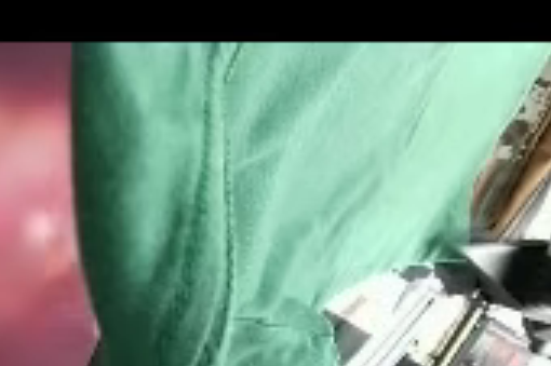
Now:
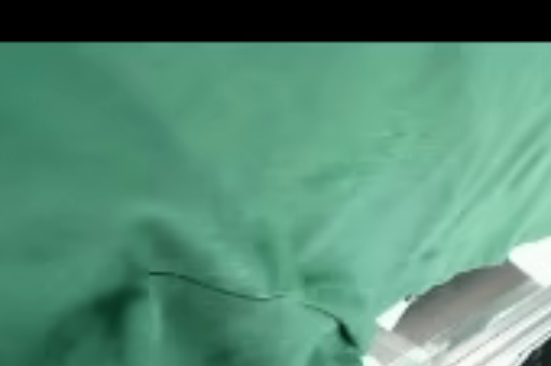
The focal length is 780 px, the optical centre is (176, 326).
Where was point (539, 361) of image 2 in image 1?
out of view
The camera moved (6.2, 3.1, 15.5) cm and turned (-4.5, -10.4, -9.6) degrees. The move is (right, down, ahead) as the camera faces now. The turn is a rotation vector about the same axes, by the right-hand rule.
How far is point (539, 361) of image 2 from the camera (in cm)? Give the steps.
In image 1: out of view, so can't triangulate
Estimated depth ≈ 63.6 cm
